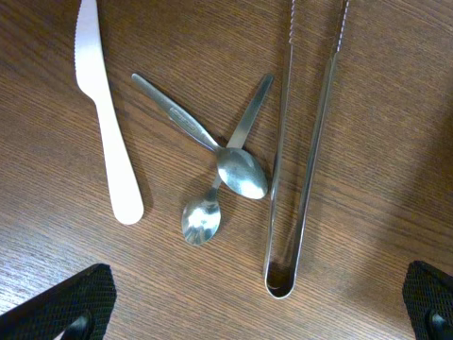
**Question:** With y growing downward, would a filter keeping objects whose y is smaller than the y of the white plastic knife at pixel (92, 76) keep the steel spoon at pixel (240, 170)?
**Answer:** no

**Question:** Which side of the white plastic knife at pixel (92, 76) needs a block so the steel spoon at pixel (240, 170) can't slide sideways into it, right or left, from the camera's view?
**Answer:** right

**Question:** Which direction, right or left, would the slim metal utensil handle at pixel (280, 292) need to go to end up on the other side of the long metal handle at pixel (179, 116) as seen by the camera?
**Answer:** left

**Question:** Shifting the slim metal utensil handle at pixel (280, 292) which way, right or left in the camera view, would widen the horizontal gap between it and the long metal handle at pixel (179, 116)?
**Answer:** right

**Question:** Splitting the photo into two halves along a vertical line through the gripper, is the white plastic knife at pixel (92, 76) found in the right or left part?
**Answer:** left

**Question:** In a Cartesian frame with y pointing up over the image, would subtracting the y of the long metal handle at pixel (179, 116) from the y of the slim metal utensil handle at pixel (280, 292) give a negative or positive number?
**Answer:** negative

